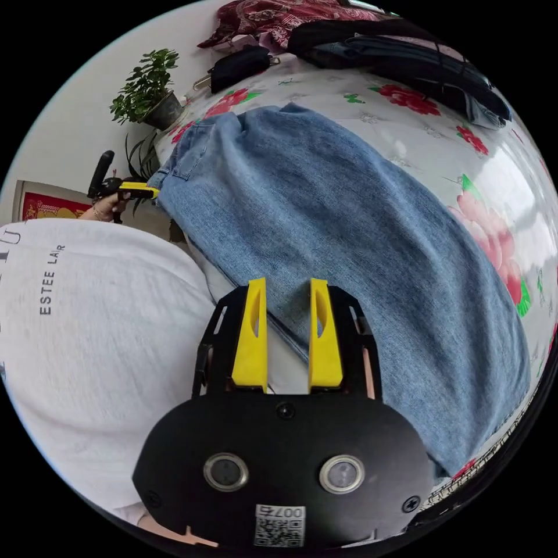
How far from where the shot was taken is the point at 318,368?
0.063 metres

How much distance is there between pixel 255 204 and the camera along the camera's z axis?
14.3 centimetres

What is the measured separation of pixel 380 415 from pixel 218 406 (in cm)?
5.6

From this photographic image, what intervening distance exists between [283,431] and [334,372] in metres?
0.032

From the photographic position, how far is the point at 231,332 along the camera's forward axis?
8.0 centimetres

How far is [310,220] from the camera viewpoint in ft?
0.473

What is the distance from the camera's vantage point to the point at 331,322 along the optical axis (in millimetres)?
83

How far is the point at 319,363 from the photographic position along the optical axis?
65 mm

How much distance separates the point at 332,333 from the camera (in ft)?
0.253

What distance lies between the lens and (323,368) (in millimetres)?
63

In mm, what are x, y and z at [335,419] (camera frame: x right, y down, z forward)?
(17, 43, 40)

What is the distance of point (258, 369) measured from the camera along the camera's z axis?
64mm

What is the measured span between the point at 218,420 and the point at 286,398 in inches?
0.96

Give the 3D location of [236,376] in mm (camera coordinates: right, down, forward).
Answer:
(-19, 38, 61)

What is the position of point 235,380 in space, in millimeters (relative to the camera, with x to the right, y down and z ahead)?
(-19, 39, 60)

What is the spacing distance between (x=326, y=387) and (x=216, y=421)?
0.142ft

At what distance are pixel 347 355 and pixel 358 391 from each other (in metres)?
0.017

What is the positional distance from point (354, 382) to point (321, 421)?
23mm
